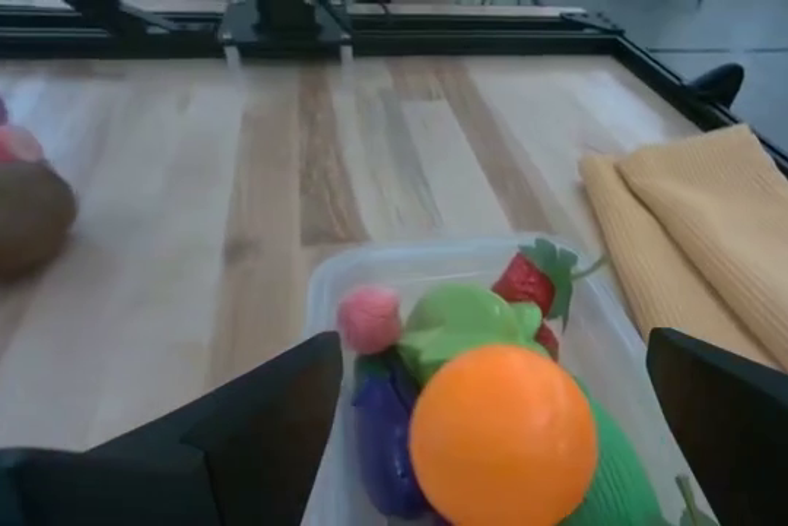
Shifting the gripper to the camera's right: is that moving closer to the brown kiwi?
No.

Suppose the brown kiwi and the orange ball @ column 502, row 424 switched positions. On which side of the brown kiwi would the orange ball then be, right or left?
Left.

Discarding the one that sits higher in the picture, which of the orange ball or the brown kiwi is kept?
The orange ball.

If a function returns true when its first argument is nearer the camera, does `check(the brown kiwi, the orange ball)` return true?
No.

